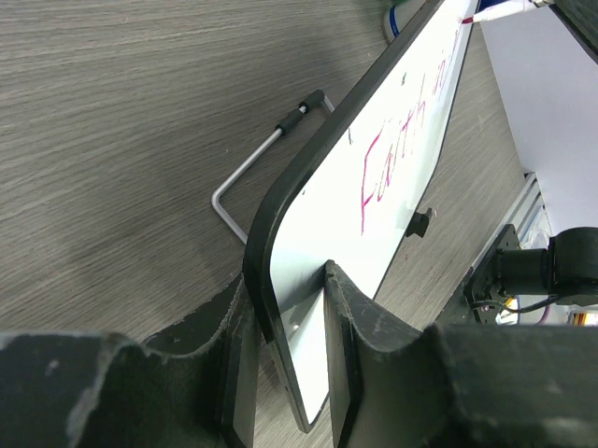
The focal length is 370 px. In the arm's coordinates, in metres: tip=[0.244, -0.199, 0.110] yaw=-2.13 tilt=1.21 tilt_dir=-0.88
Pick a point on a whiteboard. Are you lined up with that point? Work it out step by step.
Whiteboard: at (341, 205)
Spot straight below the gripper: (190, 282)
Gap right in the image ≈ 0.002 m
Gap up in the image ≈ 0.023 m
Image right, in the arm's axes = (cos(yaw), sin(yaw)) = (cos(-2.13), sin(-2.13)) = (-0.531, -0.848)
Image up, in the arm's axes = (-sin(yaw), cos(yaw)) = (0.848, -0.531)
Move = gap right × image right + gap up × image up = 0.002 × (-0.531, -0.848) + 0.023 × (0.848, -0.531) = (0.018, -0.014) m
New position = tip + move = (0.244, -0.199) + (0.018, -0.014) = (0.262, -0.213) m
Length of the move = √(0.018² + (-0.014)²) = 0.023 m
Lined up (within 0.02 m)? 0.023 ≥ 0.02, so no
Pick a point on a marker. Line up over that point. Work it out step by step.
Marker: at (487, 14)
Spot straight below the gripper: (190, 282)
Gap right in the image ≈ 0.130 m
Gap up in the image ≈ 0.170 m
Image right, in the arm's axes = (cos(yaw), sin(yaw)) = (cos(-2.13), sin(-2.13)) = (-0.531, -0.848)
Image up, in the arm's axes = (-sin(yaw), cos(yaw)) = (0.848, -0.531)
Move = gap right × image right + gap up × image up = 0.130 × (-0.531, -0.848) + 0.170 × (0.848, -0.531) = (0.075, -0.201) m
New position = tip + move = (0.244, -0.199) + (0.075, -0.201) = (0.319, -0.400) m
Length of the move = √(0.075² + (-0.201)²) = 0.215 m
Lined up already (within 0.02 m)? 0.215 ≥ 0.02, so no
